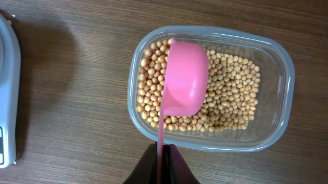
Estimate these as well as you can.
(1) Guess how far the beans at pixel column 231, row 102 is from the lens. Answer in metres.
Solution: Looks like 0.200 metres.
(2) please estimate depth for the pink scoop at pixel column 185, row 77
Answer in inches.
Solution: That's 5.3 inches.
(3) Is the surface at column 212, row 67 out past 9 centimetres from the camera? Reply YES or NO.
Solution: YES
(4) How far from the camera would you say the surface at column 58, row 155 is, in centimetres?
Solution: That's 23.6 centimetres.
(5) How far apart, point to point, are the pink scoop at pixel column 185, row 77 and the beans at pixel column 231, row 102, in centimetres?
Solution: Around 9.5 centimetres, point to point.
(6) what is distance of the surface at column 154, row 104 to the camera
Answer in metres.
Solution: It's about 0.163 metres away.
